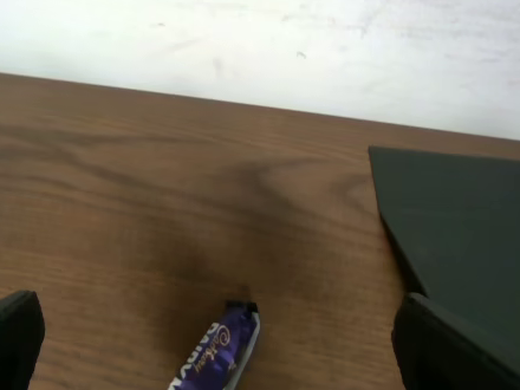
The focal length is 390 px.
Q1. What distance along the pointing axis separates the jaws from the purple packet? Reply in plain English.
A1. The fingertips would draw level with the purple packet after a forward move of 94 millimetres.

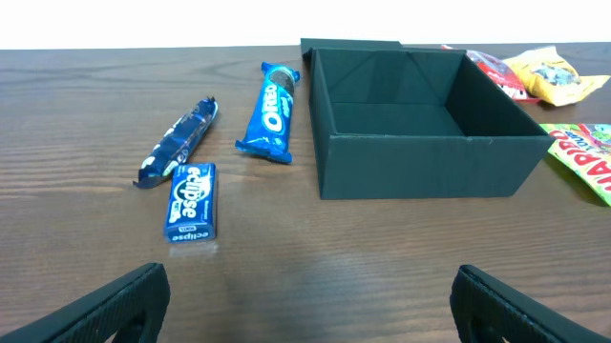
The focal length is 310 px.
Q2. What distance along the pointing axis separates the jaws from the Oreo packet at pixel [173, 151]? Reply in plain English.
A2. The fingertips would draw level with the Oreo packet at pixel [173, 151] after a forward move of 216 millimetres.

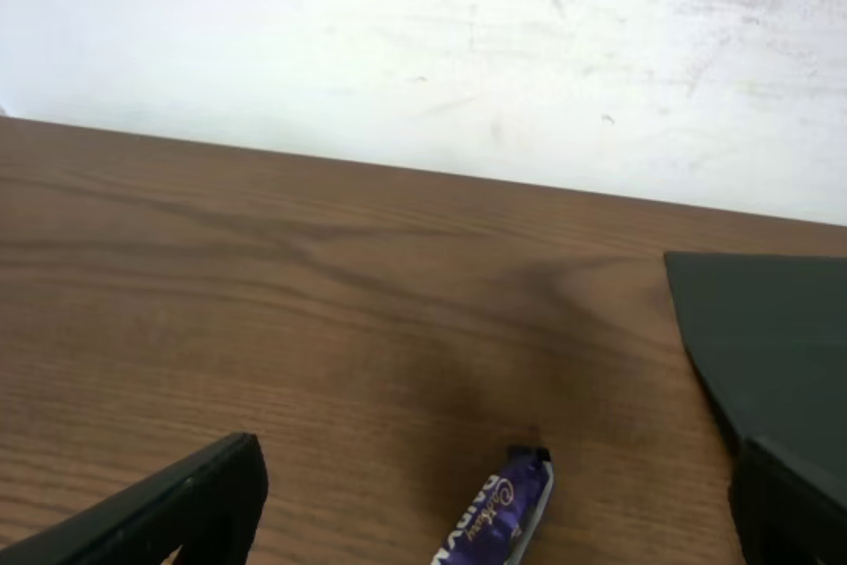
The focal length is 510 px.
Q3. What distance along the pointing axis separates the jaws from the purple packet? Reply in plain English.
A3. The fingertips would draw level with the purple packet after a forward move of 92 millimetres.

